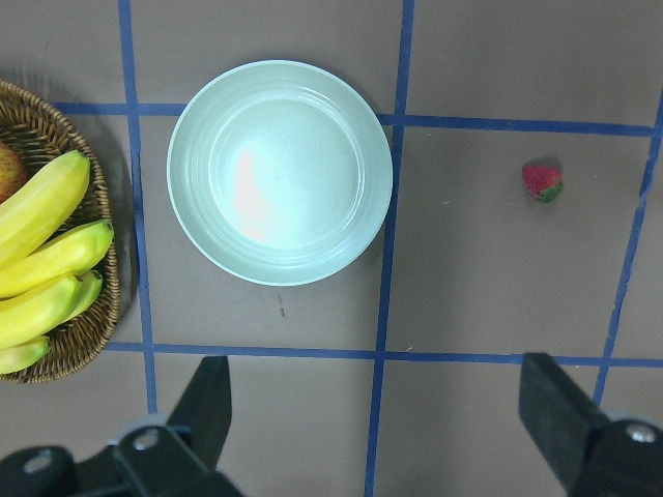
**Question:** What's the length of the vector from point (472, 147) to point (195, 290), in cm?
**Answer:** 29.9 cm.

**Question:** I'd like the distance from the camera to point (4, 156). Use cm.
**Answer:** 40.6 cm.

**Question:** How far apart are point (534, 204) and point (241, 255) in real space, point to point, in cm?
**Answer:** 28.0 cm.

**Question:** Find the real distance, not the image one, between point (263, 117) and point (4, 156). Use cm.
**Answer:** 21.9 cm.

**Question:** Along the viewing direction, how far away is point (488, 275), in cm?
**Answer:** 48.0 cm.

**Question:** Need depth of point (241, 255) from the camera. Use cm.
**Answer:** 45.3 cm.

